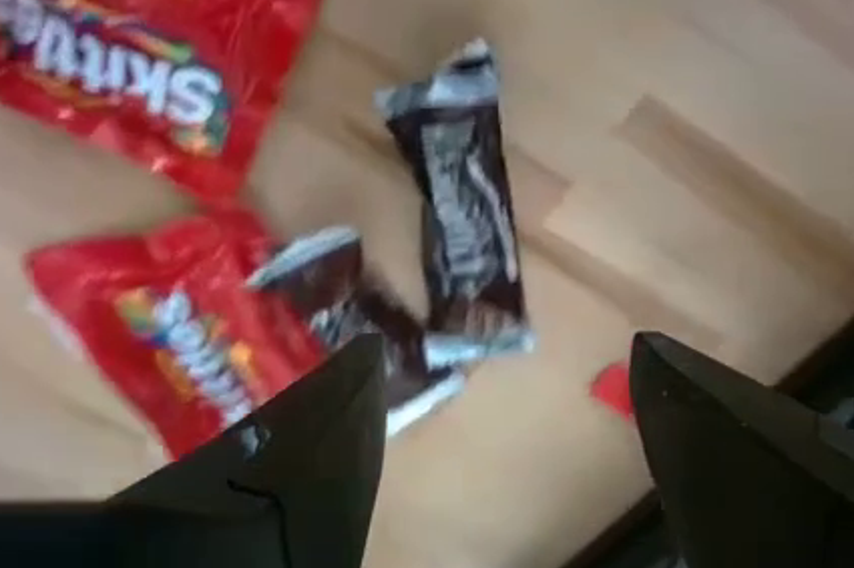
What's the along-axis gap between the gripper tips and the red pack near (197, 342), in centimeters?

7.0

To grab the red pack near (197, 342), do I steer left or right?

left

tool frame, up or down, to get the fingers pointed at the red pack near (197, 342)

down

